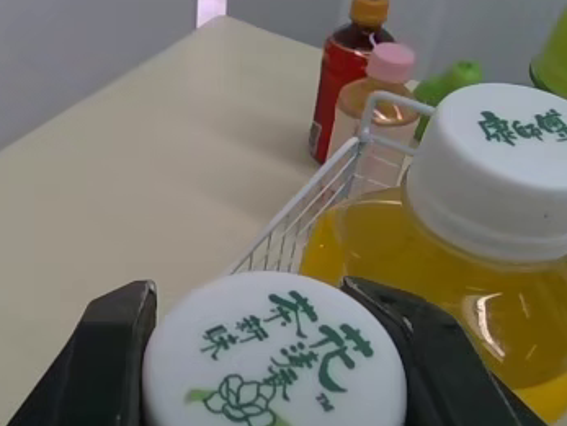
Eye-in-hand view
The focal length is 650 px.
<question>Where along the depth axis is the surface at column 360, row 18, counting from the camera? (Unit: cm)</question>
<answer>approx. 52.3 cm</answer>
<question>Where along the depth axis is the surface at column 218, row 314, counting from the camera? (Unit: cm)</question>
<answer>approx. 7.8 cm</answer>
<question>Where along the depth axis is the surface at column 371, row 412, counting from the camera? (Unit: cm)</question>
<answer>approx. 6.9 cm</answer>
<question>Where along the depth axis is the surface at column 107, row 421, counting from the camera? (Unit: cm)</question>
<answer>approx. 6.0 cm</answer>
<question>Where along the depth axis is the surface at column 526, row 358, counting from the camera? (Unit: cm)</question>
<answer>approx. 11.4 cm</answer>
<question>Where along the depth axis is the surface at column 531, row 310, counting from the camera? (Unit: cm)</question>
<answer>approx. 11.5 cm</answer>
